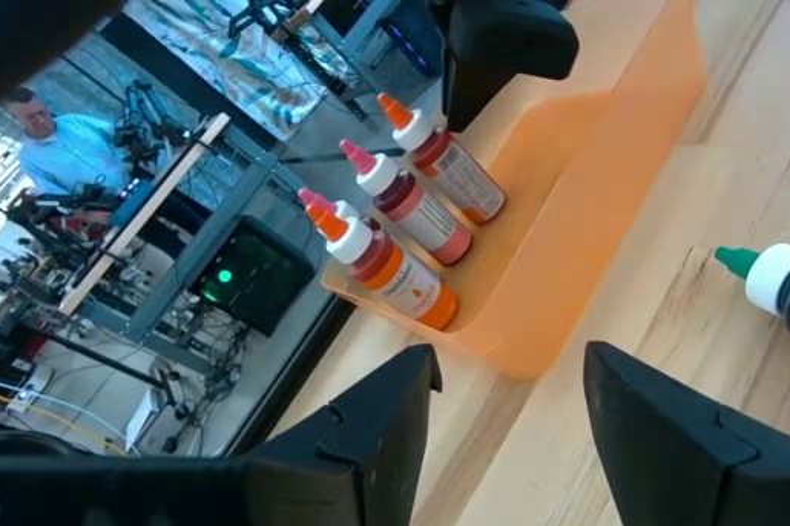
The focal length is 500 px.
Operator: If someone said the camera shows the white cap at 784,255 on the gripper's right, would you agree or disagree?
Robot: agree
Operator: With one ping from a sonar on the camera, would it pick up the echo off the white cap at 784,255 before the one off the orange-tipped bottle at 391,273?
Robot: yes
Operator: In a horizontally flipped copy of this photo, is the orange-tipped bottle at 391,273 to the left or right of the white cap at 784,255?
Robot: right
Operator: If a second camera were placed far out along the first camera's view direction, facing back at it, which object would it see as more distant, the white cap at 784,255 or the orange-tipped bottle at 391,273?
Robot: the white cap
